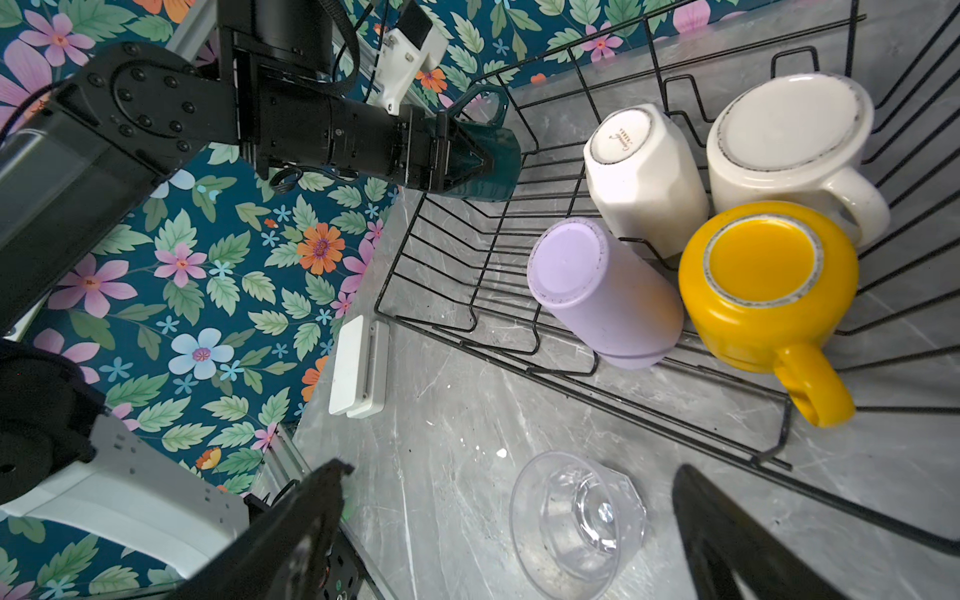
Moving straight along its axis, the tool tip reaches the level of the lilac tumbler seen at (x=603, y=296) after 4.7 in.
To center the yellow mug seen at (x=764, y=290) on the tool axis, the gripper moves 5.4 in right and 0.3 in up.
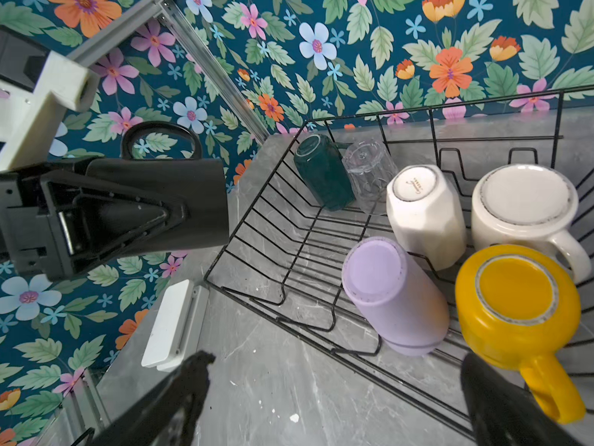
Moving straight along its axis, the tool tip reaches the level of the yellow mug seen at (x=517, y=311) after 2.8 in.
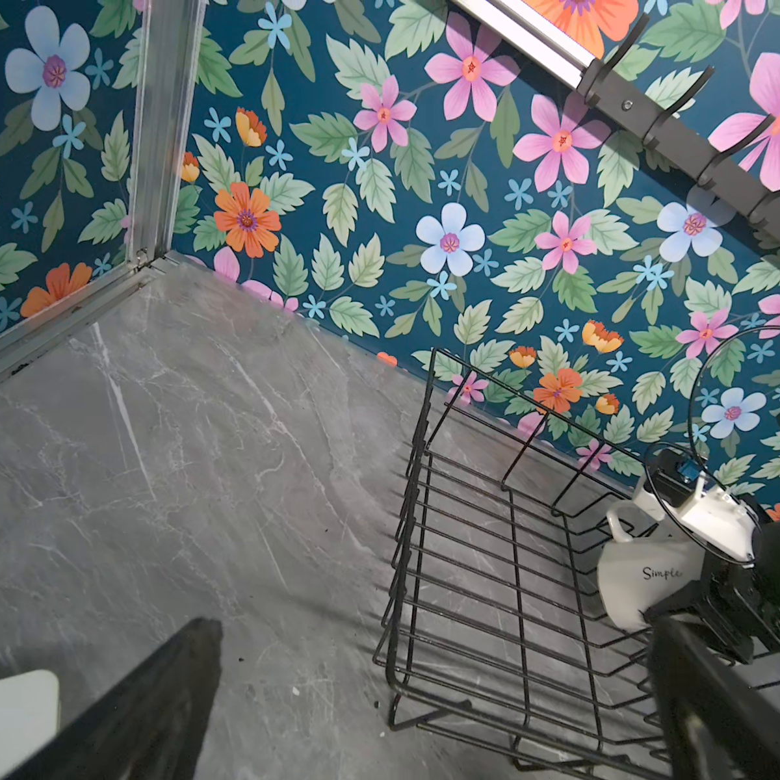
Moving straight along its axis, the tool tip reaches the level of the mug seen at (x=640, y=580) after 8.8 in.
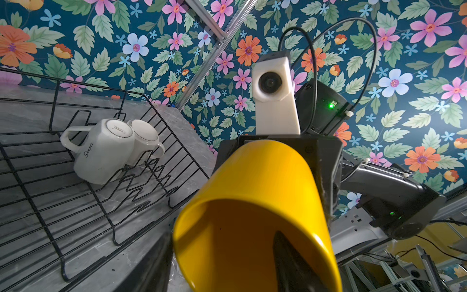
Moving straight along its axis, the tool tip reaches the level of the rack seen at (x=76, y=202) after 6.9 in.
